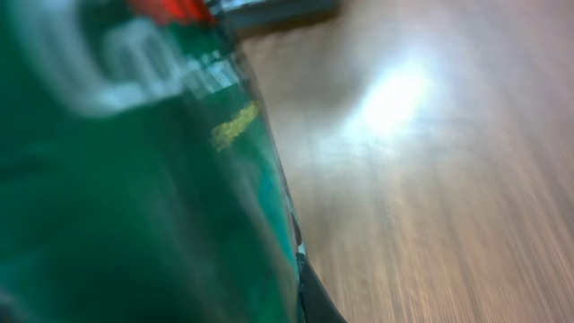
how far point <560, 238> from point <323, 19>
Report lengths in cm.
37.6
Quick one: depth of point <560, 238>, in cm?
26.5
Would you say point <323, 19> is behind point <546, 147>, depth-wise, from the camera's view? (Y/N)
Y
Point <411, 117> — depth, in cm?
33.9
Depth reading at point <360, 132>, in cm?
34.5
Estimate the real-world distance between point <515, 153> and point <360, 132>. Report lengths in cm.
15.9
